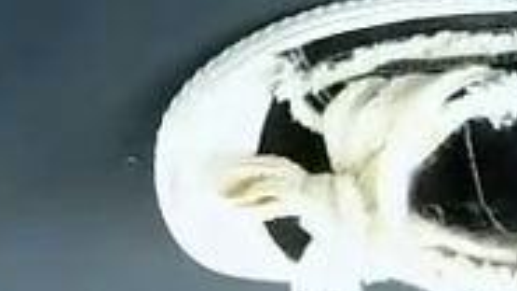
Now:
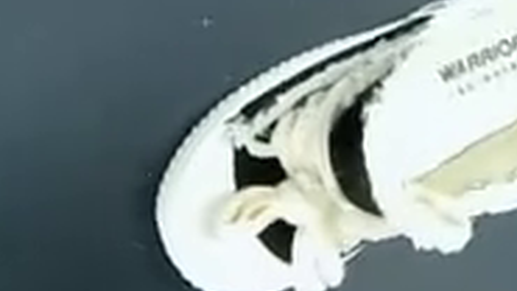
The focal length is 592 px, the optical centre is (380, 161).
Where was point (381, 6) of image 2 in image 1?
out of view
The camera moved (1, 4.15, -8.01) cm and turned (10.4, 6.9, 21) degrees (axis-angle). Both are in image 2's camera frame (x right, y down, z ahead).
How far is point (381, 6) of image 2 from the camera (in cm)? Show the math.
Match in image 1: out of view, so can't triangulate
Estimated depth ≈ 31.8 cm
